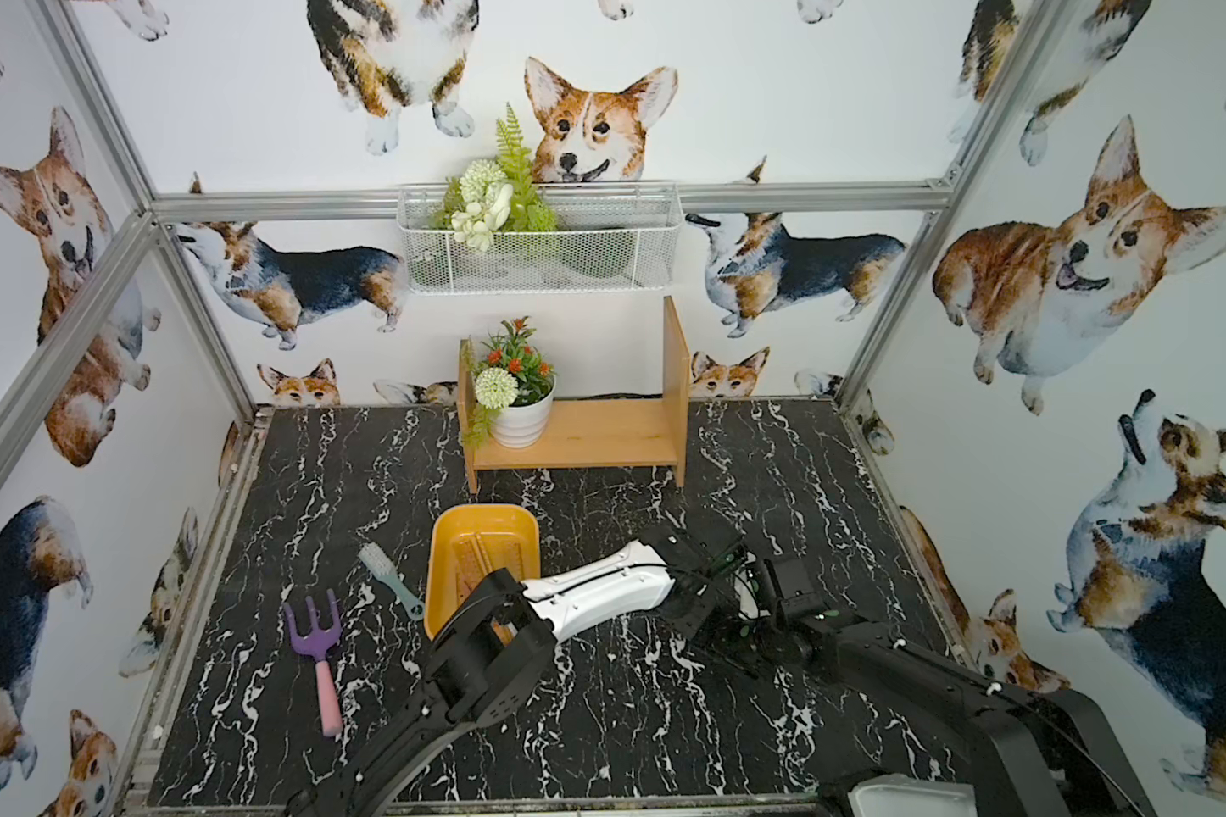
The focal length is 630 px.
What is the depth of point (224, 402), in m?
1.20
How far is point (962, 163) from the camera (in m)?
0.91
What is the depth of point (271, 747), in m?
0.84
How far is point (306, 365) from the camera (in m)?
1.20
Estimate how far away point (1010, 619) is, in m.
0.89
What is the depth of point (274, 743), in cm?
84.0
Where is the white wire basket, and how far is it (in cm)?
(606, 236), 86.2 cm
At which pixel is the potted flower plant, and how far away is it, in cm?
(514, 380), 96.0 cm
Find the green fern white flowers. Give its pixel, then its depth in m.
(487, 197), 0.807 m
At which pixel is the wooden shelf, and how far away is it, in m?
(498, 432), 1.032 m
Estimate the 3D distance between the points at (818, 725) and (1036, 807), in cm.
44.7
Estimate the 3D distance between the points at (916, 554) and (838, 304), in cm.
45.4
